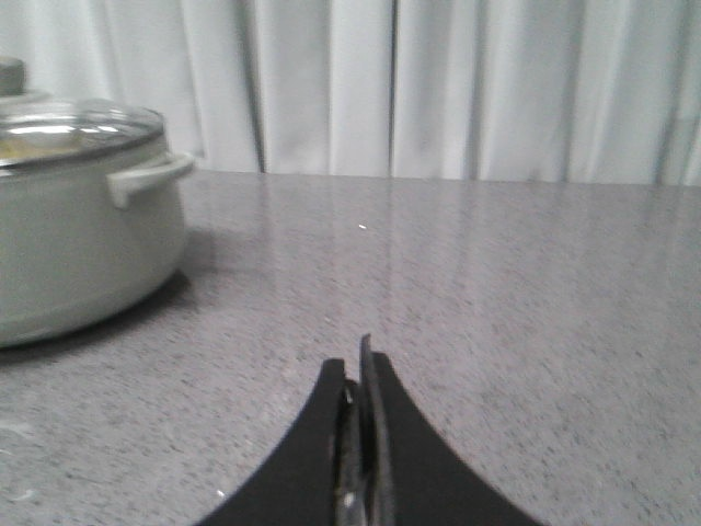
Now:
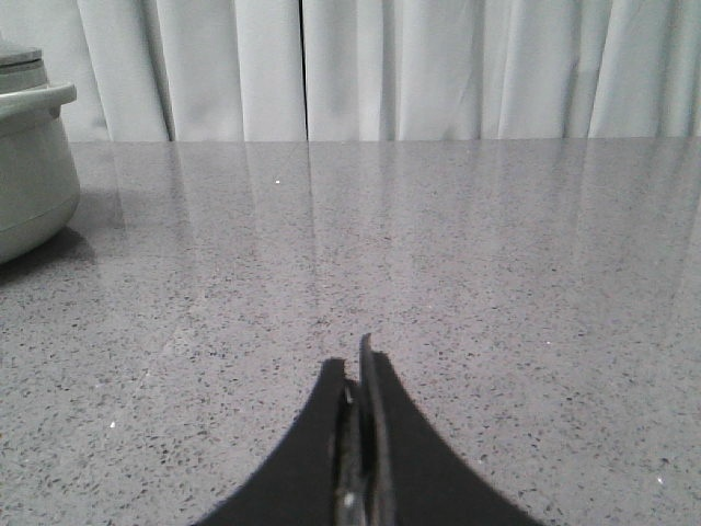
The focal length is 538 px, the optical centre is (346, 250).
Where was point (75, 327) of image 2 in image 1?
[183, 382]
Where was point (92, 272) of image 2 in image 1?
[197, 322]
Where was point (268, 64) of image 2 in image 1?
[358, 104]
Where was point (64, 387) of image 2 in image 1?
[177, 447]
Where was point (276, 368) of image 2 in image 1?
hidden
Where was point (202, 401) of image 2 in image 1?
hidden
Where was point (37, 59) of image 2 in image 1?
[161, 130]
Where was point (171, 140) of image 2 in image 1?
[263, 172]
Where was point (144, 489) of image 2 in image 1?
out of view
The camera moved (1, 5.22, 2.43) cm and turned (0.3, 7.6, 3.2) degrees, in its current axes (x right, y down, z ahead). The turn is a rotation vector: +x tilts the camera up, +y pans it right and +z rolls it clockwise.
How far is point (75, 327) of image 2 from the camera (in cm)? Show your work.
Match in image 1: (183, 382)
Lens distortion: small
Without the rotation = (183, 382) rotated by (-0.3, -7.6, -3.2) degrees = (109, 403)
Parallax in y = 403 - 327 = 76 px
Pixels from centre = 403 - 250 = 153 px
Depth = (focal length · move down - pixels from centre · move ahead) / parallax = (538 · 5.22 - 153 · 2.43) / 76 = (2808.36 - 371.79) / 76 = 2436.57 / 76 = 32.1 cm
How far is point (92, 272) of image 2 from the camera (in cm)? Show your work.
Match in image 1: (197, 322)
Lens distortion: small
Without the rotation = (197, 322) rotated by (-0.3, -7.6, -3.2) degrees = (121, 339)
Parallax in y = 339 - 272 = 67 px
Pixels from centre = 339 - 250 = 89 px
Depth = (focal length · move down - pixels from centre · move ahead) / parallax = (538 · 5.22 - 89 · 2.43) / 67 = (2808.36 - 216.27) / 67 = 2592.09 / 67 = 38.7 cm
